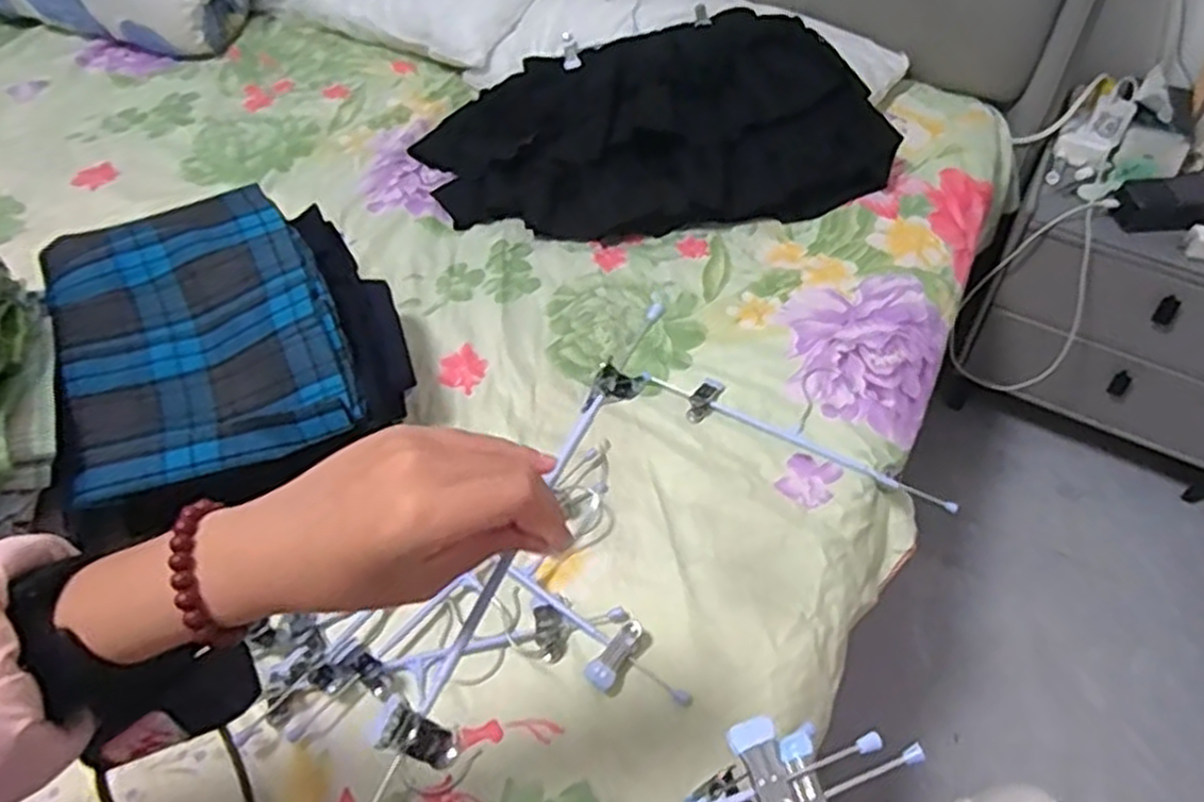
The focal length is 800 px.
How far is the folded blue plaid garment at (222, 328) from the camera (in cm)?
65.3
